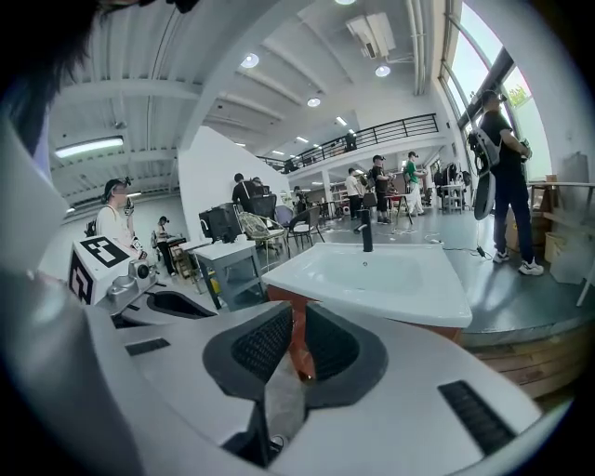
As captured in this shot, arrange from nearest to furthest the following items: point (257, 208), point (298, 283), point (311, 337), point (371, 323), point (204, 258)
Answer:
point (371, 323) → point (311, 337) → point (298, 283) → point (204, 258) → point (257, 208)

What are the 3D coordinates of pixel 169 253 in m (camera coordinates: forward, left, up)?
(3.042, 3.559, -0.527)

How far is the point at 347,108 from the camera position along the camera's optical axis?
421.8 centimetres

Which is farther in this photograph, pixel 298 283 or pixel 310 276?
pixel 310 276

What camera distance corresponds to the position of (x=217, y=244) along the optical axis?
142.6 cm

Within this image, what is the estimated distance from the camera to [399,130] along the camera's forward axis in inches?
149.85

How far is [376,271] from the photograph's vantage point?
49.2 centimetres

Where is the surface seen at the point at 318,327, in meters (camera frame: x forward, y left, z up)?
(0.084, -0.012, -0.063)

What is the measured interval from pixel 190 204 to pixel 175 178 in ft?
6.46

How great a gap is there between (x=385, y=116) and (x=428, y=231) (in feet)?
16.05

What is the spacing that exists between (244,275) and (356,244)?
1.11m

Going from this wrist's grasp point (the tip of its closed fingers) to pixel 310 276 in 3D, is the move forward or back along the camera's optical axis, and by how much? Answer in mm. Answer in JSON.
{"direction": "forward", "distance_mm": 422}

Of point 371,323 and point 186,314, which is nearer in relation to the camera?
point 371,323

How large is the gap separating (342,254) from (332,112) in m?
6.26

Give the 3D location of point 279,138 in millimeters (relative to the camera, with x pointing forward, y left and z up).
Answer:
(5453, 890, 4153)

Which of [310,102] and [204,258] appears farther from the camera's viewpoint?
[310,102]

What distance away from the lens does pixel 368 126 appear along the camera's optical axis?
175.07 inches

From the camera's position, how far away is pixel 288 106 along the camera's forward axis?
4.25 meters

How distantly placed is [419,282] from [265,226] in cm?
124.1

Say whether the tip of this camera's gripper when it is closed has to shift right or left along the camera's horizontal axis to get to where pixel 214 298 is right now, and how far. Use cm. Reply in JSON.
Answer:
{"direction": "left", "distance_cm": 103.8}

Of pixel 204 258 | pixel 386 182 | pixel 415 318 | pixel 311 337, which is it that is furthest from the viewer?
pixel 386 182

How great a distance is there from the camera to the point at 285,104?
4.10 meters

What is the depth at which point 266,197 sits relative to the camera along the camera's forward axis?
7.260 feet

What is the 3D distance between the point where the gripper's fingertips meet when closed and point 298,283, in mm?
335

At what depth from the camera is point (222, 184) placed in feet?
10.68

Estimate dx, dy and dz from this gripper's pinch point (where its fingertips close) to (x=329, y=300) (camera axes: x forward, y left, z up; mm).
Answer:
(230, -83, -117)

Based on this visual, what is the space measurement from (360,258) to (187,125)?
2907 millimetres
